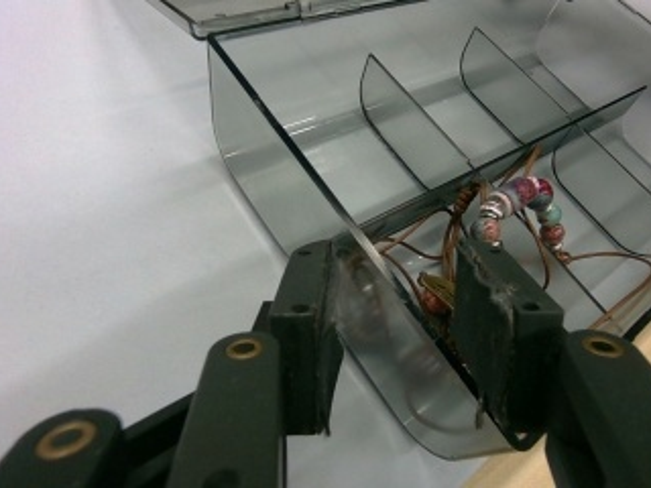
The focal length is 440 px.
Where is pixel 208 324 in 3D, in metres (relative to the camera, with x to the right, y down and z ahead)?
(-0.032, 0.022, 0.125)

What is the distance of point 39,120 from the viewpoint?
14.9cm

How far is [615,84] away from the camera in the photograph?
19.8cm

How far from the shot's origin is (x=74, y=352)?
115mm

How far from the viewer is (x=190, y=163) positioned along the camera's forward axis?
15.2 cm

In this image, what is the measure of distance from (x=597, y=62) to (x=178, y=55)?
0.621ft

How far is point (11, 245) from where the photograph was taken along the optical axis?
0.13 meters

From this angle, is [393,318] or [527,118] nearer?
[393,318]

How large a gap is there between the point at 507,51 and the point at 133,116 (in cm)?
17.8

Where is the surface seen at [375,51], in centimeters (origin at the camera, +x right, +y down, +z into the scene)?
(1.9, -7.1, 16.1)

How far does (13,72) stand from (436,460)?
0.602 ft

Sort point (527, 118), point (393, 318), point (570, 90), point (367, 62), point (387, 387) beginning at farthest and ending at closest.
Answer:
point (570, 90)
point (527, 118)
point (367, 62)
point (387, 387)
point (393, 318)

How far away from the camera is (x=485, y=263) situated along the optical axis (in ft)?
0.27

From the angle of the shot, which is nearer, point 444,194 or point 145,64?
point 444,194

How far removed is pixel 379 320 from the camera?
0.10 meters

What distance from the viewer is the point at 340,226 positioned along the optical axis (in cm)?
9.9

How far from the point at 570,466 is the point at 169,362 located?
0.10m
